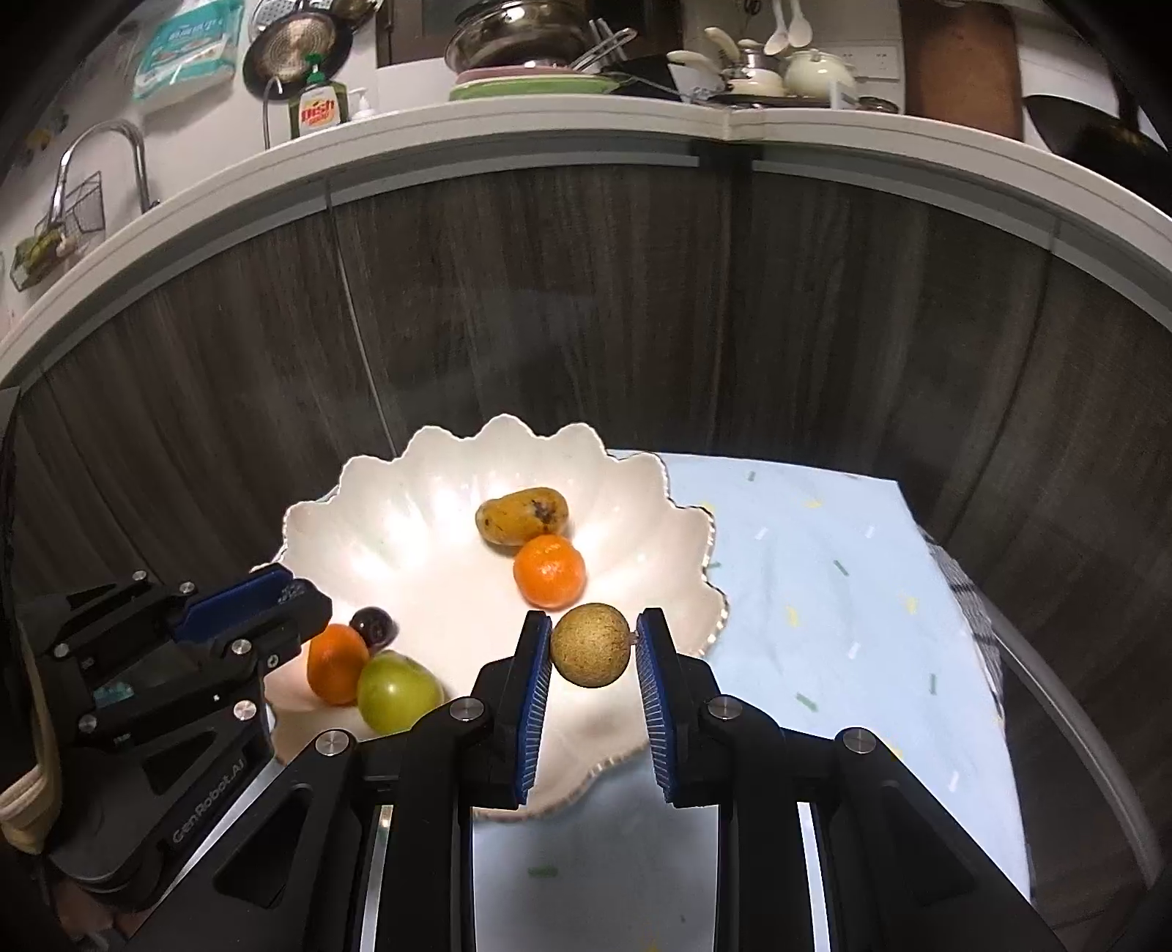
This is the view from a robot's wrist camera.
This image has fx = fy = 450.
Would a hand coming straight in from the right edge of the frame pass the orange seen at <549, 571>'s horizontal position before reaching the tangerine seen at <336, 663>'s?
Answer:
yes
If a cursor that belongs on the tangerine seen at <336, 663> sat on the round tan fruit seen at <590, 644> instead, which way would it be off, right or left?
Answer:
right
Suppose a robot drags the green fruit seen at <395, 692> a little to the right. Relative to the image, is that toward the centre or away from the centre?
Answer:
toward the centre
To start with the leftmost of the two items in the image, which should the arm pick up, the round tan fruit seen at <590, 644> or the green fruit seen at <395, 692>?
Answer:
the green fruit
